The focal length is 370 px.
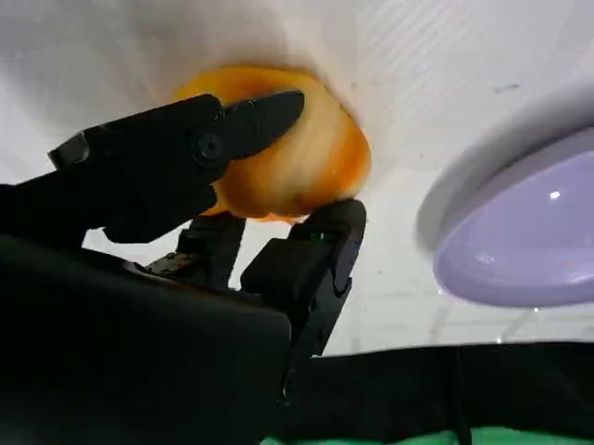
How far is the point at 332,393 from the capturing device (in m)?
0.71

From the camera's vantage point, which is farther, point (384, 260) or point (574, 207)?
point (384, 260)

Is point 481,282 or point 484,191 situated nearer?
point 484,191

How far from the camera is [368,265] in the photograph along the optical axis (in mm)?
281

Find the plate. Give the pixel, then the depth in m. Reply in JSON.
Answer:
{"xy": [520, 240], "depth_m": 0.245}

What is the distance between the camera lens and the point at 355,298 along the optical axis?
33.3cm

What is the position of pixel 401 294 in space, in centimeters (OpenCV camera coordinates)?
(9.3, 6.1, 32.5)

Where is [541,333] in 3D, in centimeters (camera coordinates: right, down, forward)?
(28.2, 12.4, 41.6)

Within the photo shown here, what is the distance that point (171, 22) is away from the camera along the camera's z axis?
13.1 centimetres

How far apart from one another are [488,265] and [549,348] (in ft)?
2.06

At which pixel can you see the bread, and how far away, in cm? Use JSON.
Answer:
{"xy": [297, 166], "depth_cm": 13.3}

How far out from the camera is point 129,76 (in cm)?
14.9

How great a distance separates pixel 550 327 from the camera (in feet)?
1.32

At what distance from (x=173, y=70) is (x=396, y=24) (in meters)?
0.09

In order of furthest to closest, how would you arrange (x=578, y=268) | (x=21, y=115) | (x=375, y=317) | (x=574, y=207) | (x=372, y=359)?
(x=372, y=359)
(x=375, y=317)
(x=578, y=268)
(x=574, y=207)
(x=21, y=115)

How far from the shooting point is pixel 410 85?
15.0 centimetres

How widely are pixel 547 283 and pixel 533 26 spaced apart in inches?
8.51

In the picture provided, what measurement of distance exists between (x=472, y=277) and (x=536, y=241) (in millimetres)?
49

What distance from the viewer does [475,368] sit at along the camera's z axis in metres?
0.72
